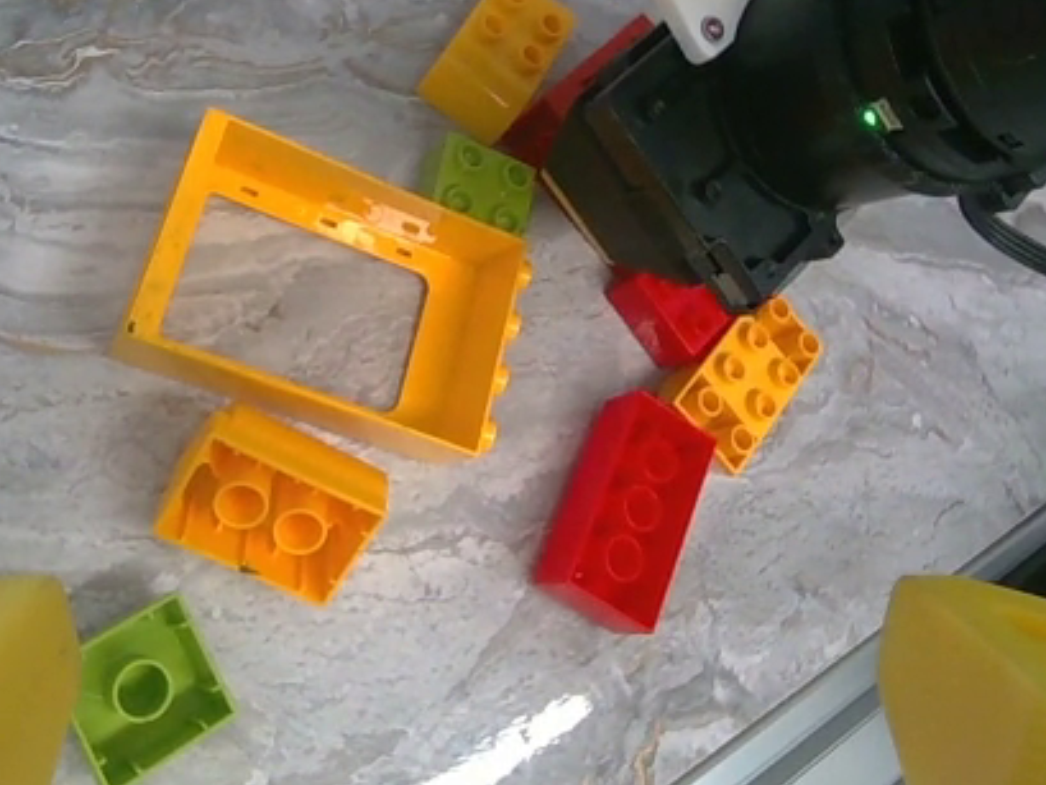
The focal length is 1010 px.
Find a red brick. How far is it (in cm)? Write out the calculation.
Pixel: (622, 510)
Opposite edges: (589, 616), (662, 398)
Size in the image = sqrt((662 - 589)^2 + (616 - 398)^2) = 230 px
Real size: about 6.7 cm
Depth = focal length * real size / size in the image = 1010 * 6.7 / 230 = 29.4 cm
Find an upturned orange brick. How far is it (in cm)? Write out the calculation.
Pixel: (272, 510)
Opposite edges: (243, 571), (306, 439)
Size in the image = sqrt((306 - 243)^2 + (571 - 439)^2) = 146 px
Real size: about 3.6 cm
Depth = focal length * real size / size in the image = 1010 * 3.6 / 146 = 24.9 cm
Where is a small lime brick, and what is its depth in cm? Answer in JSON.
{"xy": [144, 686], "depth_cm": 22.6}
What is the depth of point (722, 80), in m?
0.228
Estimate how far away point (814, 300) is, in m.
0.379
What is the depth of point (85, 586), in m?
0.243
